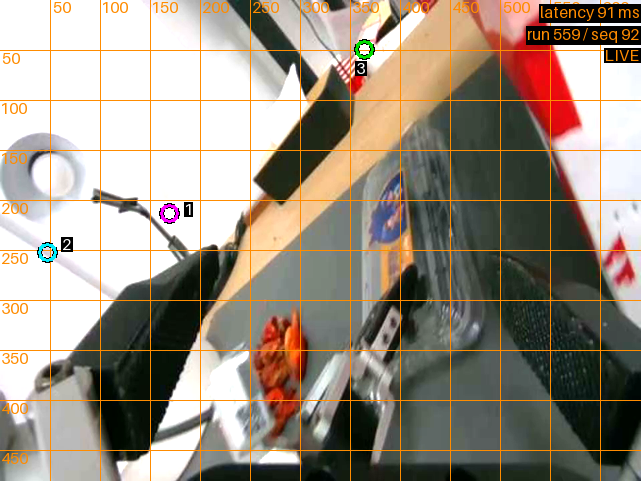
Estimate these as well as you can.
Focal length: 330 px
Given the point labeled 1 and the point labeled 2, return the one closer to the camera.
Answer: point labeled 1
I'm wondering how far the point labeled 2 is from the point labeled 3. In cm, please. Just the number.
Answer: 122.4
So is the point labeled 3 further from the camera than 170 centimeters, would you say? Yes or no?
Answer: No
